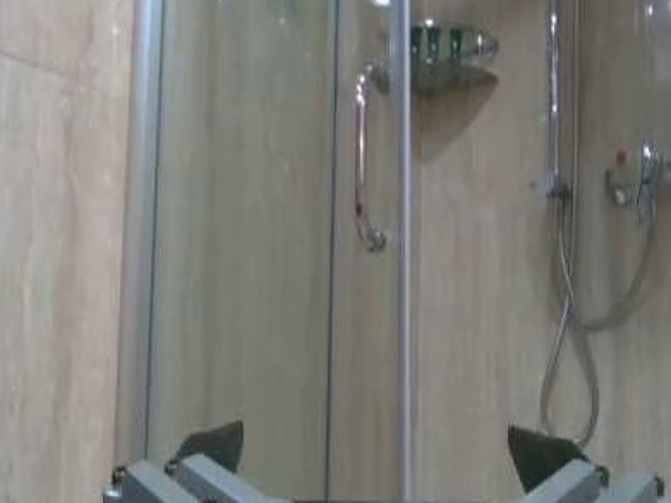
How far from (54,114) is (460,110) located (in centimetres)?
98.9

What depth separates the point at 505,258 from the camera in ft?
4.383

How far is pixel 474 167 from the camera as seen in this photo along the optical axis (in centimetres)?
140.9

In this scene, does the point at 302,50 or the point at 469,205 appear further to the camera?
the point at 469,205

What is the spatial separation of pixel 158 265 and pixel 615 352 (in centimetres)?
93.1

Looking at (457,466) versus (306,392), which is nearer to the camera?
(306,392)

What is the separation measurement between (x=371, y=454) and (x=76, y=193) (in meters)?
0.496

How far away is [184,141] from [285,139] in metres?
0.265

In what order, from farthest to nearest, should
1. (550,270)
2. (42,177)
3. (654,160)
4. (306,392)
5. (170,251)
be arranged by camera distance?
1. (550,270)
2. (654,160)
3. (170,251)
4. (42,177)
5. (306,392)

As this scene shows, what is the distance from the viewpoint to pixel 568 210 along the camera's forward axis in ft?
4.098

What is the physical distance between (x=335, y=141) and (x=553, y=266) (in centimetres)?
80.9

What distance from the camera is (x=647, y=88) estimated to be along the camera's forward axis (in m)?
1.176

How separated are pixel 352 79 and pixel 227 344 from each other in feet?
1.004

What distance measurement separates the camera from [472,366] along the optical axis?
136.1cm

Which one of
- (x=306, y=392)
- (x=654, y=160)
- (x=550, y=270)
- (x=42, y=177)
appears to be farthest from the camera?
(x=550, y=270)

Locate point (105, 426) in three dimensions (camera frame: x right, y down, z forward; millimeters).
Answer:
(-328, 188, 811)

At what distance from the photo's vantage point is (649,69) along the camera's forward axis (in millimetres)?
1176

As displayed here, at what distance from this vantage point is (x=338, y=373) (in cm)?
61.4

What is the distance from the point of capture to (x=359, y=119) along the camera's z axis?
0.612 metres

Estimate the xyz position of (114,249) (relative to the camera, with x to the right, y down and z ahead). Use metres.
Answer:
(-0.322, -0.002, 0.829)

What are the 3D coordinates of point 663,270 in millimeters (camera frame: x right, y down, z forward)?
(675, 29, 1131)

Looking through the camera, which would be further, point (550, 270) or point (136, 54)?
point (550, 270)

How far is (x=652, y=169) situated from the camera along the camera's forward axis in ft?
3.726
